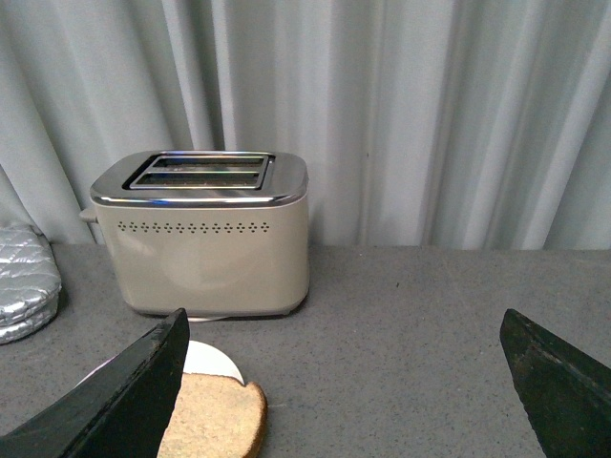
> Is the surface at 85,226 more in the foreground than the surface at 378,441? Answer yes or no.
No
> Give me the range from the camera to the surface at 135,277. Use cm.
45.8 cm
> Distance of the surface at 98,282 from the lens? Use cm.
57.0 cm
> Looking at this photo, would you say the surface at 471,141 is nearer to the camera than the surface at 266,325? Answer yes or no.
No
